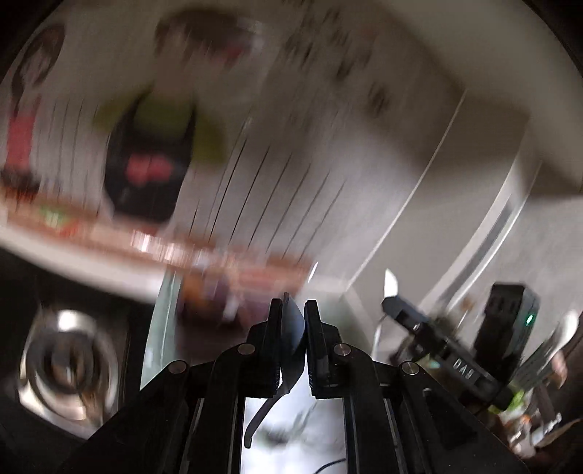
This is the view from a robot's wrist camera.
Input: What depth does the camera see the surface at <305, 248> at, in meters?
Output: About 0.490 m.
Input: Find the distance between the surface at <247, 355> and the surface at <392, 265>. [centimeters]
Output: About 48.6 cm.
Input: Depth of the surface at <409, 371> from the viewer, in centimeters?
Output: About 6.2 cm.
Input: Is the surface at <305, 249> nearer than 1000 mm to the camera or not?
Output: Yes.
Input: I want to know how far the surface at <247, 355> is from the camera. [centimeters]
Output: About 7.3 cm.
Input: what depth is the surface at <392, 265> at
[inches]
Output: About 19.3 in.
